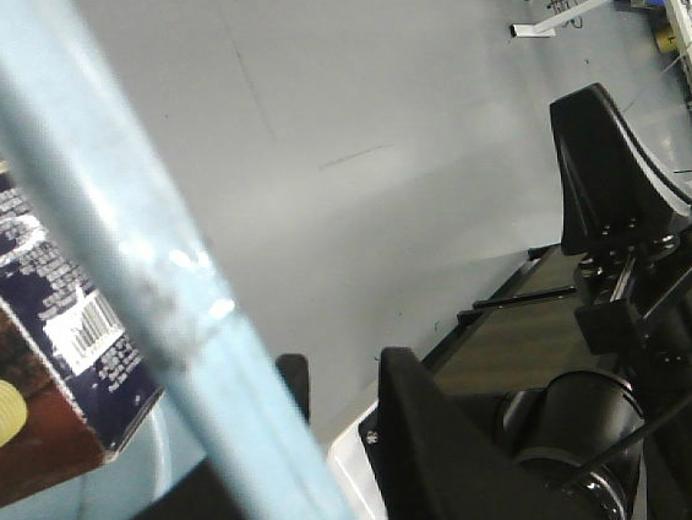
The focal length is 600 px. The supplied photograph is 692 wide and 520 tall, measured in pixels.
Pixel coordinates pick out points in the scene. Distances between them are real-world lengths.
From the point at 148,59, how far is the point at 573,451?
119.5cm

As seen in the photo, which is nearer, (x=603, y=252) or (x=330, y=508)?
(x=330, y=508)

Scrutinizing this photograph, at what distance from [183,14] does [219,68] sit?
13.8 centimetres

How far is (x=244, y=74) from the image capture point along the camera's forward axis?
1.469m

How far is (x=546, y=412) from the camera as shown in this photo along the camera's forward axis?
33.9 centimetres

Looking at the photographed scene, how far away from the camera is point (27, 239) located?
16.9 centimetres

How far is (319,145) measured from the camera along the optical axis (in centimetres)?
147.4

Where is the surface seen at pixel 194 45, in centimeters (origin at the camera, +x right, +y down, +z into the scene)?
(-34.3, -48.4, 135.1)

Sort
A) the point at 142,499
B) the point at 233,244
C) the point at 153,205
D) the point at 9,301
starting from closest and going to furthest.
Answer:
the point at 153,205 → the point at 9,301 → the point at 142,499 → the point at 233,244

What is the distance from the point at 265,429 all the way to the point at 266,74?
61.20 inches

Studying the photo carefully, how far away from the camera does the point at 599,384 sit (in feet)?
1.260

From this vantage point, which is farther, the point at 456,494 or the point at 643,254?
the point at 643,254

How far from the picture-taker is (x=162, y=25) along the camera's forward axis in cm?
129.9

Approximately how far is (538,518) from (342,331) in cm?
133.5

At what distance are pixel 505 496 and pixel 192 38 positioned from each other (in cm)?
143.9

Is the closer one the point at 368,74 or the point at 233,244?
the point at 233,244

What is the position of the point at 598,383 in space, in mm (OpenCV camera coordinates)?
(158, 77, 385)

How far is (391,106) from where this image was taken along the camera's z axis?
1.761 metres

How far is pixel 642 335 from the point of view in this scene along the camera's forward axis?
0.858 feet

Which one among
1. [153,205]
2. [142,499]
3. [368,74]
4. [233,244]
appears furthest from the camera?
[368,74]

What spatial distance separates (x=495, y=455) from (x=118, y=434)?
153 millimetres

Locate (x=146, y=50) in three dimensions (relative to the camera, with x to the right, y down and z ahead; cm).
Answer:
(-41.8, -43.8, 125.4)

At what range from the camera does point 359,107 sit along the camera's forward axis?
69.93 inches
